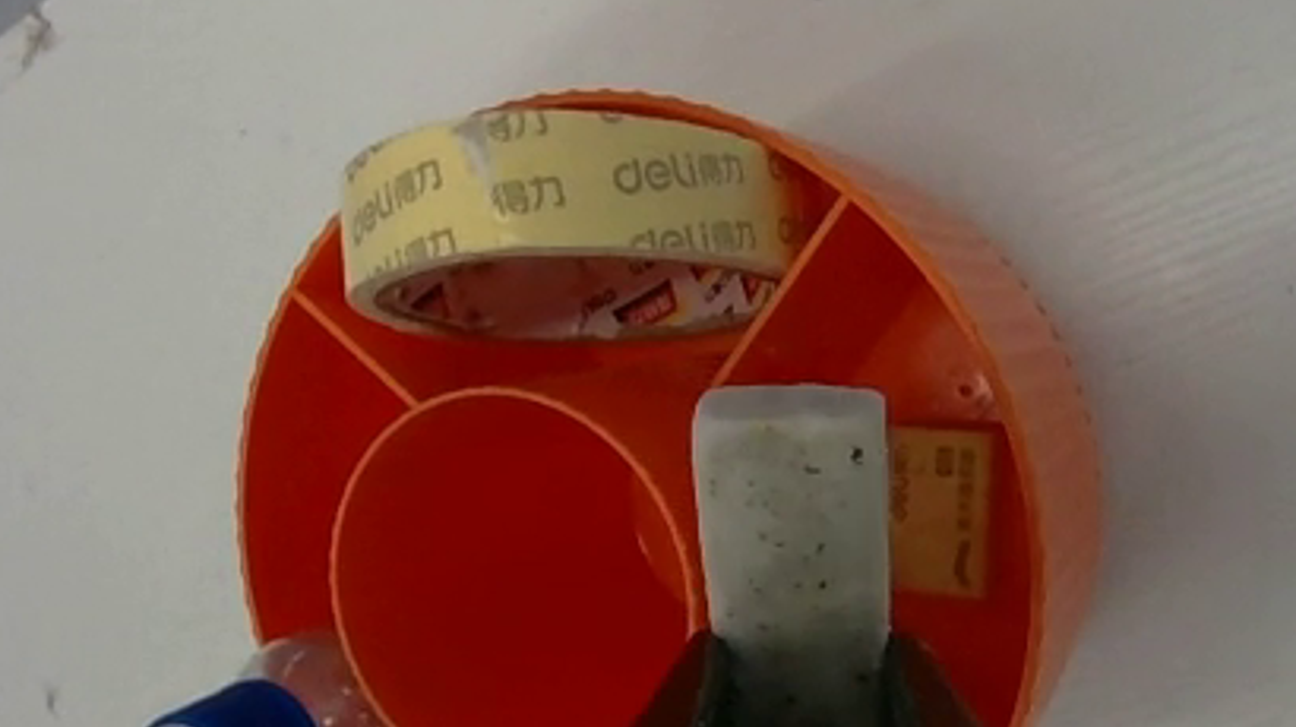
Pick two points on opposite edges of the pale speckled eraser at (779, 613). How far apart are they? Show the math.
Physical span: about 2.0 cm
Opposite edges: (709, 615), (890, 610)
Apparent span = sqrt((890 - 709)^2 + (615 - 610)^2) = 181 px
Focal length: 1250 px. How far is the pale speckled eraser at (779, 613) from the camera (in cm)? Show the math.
Depth = focal length * physical span / apparent span = 1250 * 2.0 / 181 = 13.8 cm
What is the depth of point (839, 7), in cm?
27.0
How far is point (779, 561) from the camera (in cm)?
13.8
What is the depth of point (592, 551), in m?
0.239
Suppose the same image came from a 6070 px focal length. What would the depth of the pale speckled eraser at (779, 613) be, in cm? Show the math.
Depth = focal length * physical span / apparent span = 6070 * 2.0 / 181 = 67.1 cm
